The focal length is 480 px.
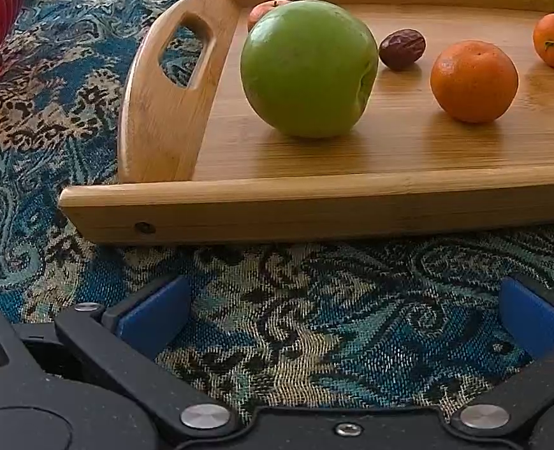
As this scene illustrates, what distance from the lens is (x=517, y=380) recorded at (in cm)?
6.7

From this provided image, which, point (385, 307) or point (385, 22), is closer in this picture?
point (385, 307)

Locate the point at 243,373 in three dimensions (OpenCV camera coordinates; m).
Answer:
(-0.010, 0.043, 0.132)

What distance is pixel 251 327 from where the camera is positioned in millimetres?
144

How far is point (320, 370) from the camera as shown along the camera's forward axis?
0.13 meters

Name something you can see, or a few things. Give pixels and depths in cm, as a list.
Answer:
- large green apple (309, 68): 17.3 cm
- wooden tray (414, 202): 15.0 cm

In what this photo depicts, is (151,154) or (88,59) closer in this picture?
(151,154)

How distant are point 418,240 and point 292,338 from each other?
6.0 cm

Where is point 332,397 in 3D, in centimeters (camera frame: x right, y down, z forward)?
(1.4, 4.7, 12.3)

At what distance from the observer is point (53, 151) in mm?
219

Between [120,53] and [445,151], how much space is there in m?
0.23

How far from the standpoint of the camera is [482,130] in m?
0.20

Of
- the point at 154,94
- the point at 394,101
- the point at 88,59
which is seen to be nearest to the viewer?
the point at 154,94

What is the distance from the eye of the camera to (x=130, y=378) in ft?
0.25

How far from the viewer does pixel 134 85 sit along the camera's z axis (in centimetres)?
19.3

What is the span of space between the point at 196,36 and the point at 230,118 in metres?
0.10

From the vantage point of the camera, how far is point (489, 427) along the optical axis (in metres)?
0.06

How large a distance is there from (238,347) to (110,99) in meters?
0.17
